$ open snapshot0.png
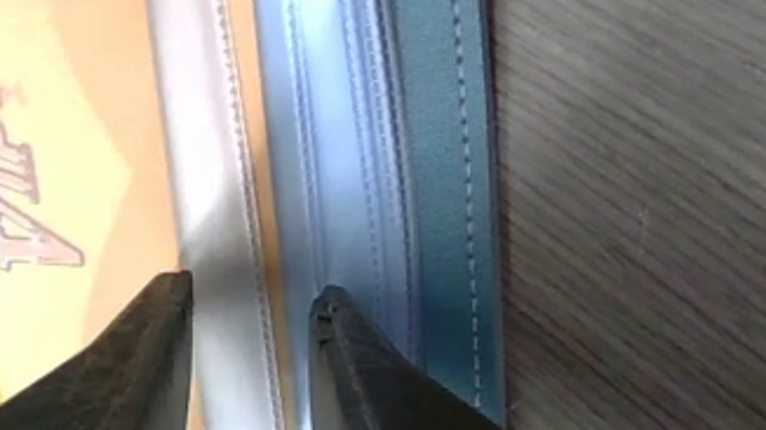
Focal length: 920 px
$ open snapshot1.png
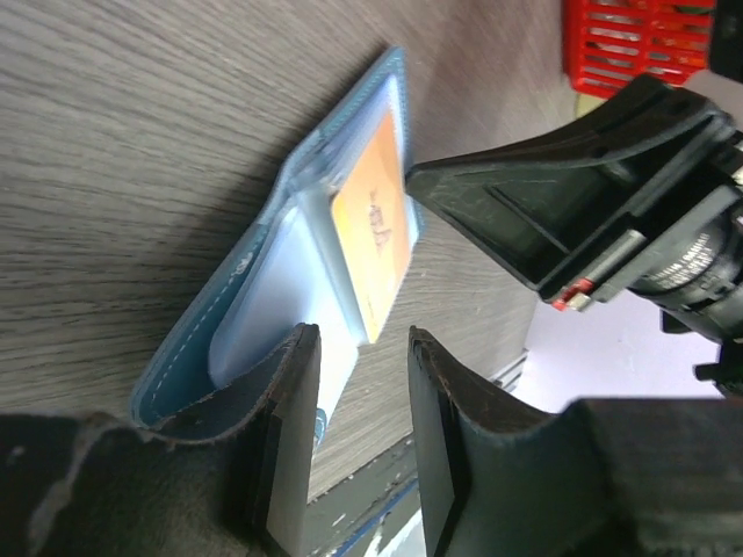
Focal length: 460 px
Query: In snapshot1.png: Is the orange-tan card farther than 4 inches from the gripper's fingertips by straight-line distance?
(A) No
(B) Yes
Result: A
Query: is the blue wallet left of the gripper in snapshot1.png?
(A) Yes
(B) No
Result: A
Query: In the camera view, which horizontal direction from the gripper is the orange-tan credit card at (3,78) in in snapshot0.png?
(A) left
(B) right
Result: A
